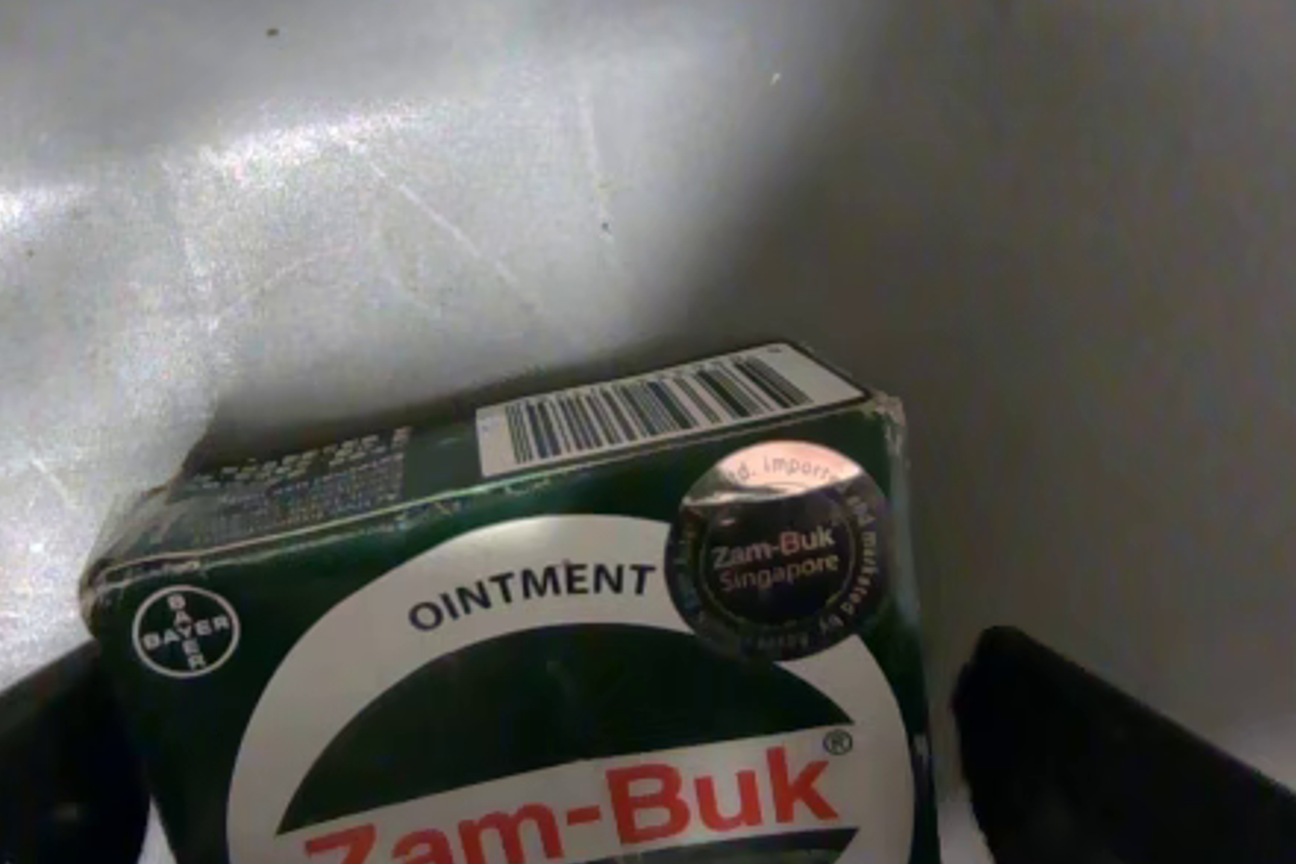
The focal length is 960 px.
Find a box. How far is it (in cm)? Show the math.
Pixel: (509, 639)
Endpoints: (108, 660), (914, 603)
Apparent size = √((914 - 108)² + (660 - 603)²) = 808 px
Actual size ≈ 6.6 cm
Depth = focal length · actual size / apparent size = 960 · 6.6 / 808 = 7.8 cm
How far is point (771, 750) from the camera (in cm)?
8.0
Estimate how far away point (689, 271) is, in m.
0.098
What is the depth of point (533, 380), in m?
0.099
